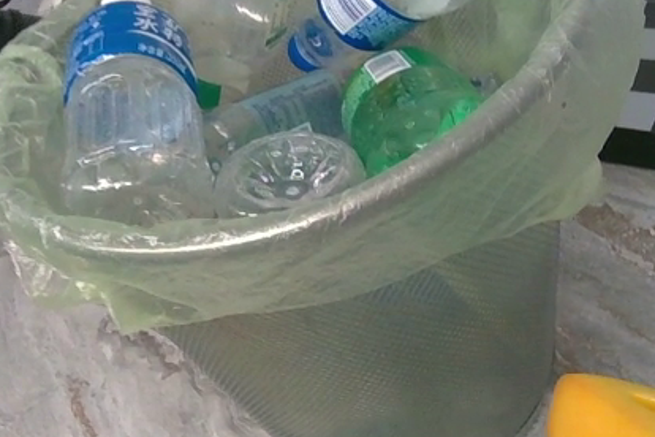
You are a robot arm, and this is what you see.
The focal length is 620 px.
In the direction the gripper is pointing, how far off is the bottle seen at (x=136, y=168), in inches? 5.6
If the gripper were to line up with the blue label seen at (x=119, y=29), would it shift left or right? left
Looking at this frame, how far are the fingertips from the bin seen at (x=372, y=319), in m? 0.134
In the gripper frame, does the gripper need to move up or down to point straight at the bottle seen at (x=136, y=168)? down
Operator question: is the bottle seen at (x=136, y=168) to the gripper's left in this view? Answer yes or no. yes
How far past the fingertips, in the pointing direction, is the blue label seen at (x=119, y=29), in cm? 21.9
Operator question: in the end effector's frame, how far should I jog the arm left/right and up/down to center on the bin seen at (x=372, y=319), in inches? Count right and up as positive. (1.8, -2.6)
